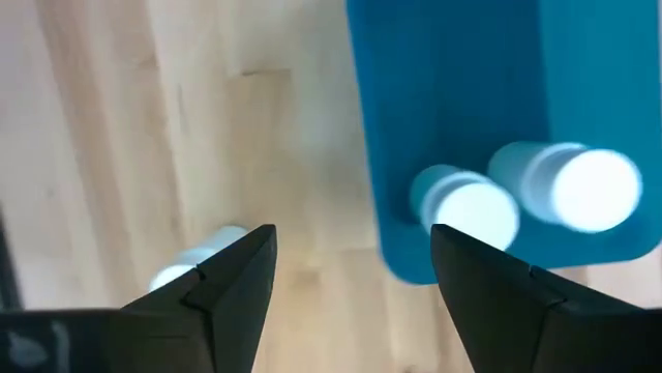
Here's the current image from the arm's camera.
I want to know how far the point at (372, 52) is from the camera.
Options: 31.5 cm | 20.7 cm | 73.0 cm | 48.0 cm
20.7 cm
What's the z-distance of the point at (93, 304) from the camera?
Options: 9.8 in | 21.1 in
9.8 in
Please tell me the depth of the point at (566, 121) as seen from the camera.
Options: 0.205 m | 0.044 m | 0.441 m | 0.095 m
0.205 m
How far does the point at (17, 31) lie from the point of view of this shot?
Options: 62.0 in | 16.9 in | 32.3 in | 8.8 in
8.8 in
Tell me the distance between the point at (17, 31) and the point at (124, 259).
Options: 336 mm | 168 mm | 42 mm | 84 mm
168 mm
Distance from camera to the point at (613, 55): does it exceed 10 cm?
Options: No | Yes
Yes
